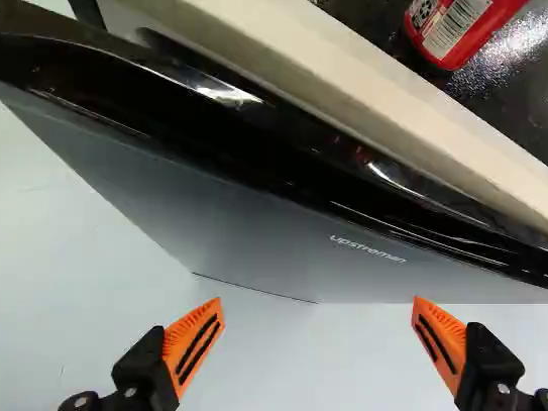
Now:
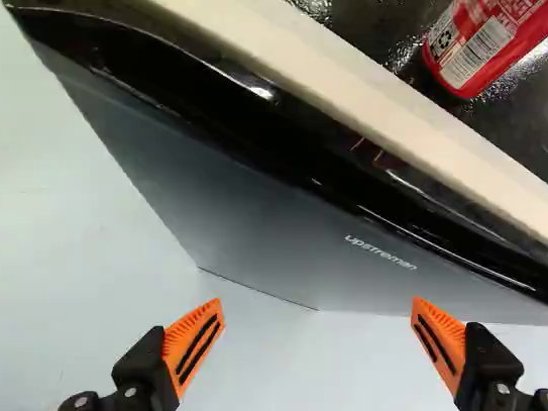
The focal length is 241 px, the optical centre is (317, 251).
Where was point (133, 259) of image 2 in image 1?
[130, 258]
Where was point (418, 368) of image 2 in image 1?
[417, 361]
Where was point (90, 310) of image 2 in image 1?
[88, 310]
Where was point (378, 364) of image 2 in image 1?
[378, 358]
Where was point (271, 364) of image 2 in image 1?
[271, 360]
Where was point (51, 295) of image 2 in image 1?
[49, 295]
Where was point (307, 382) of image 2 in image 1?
[307, 377]
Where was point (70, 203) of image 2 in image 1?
[65, 203]
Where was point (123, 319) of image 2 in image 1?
[121, 318]
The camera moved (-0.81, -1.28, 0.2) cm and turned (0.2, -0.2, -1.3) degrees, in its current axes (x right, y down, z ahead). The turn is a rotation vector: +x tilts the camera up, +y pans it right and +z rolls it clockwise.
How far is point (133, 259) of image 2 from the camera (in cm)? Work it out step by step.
Same point in image 1: (130, 258)
Lens distortion: small
Without the rotation = (130, 258) rotated by (-0.2, 0.2, 1.3) degrees = (131, 255)
Disparity in y = 255 - 259 = -4 px, too small to triangulate
Depth ~ 75.6 cm
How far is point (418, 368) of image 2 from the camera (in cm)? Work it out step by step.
Same point in image 1: (417, 361)
Lens distortion: small
Without the rotation = (417, 361) rotated by (-0.2, 0.2, 1.3) degrees = (416, 364)
Disparity in y = 364 - 368 = -4 px, too small to triangulate
Depth ~ 104.1 cm
